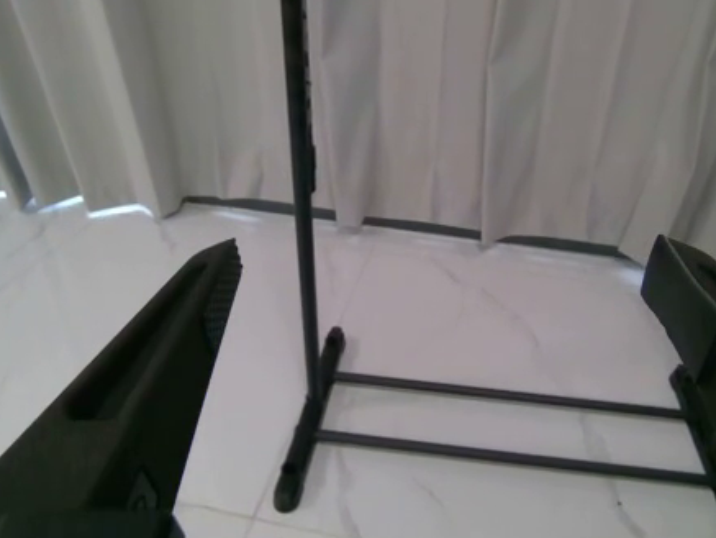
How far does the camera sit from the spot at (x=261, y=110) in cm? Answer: 146.7 centimeters.
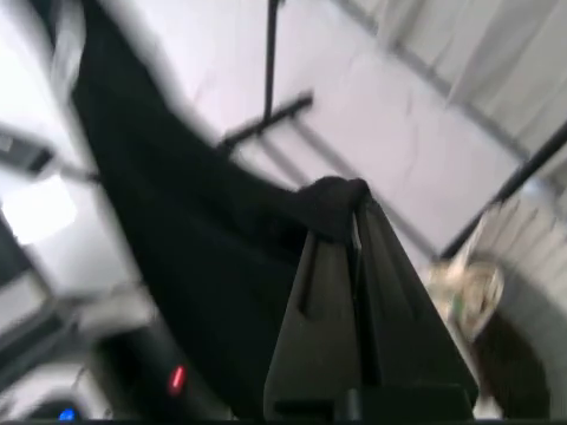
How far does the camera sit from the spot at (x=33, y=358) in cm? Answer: 49.6 centimeters.
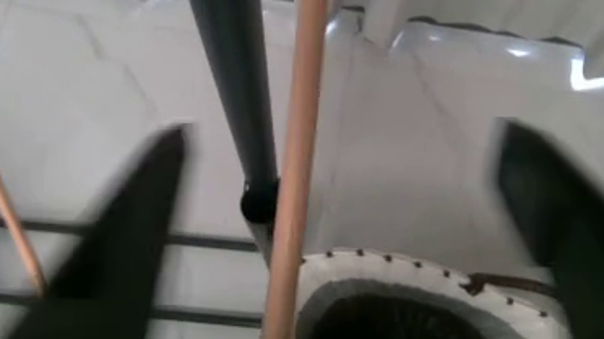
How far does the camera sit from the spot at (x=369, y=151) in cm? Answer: 113.3 centimeters.
